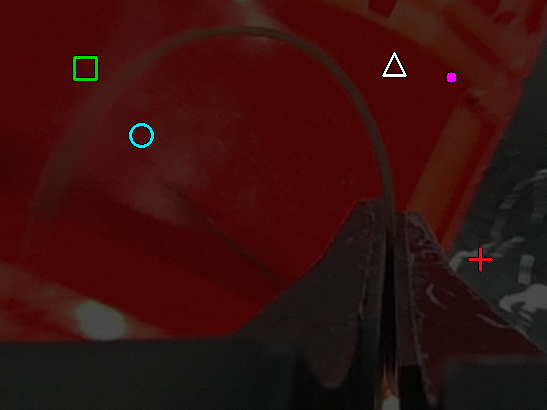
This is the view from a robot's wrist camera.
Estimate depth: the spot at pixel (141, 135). Depth: 288 mm.
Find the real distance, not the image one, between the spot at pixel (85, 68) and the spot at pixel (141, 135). I get 32 mm.
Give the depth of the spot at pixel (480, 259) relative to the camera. Depth: 286 mm.
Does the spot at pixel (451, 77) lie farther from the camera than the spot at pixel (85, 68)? No
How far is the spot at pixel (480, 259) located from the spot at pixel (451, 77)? Approximately 86 mm.
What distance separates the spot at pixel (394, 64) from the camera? Roughly 259 mm from the viewpoint.
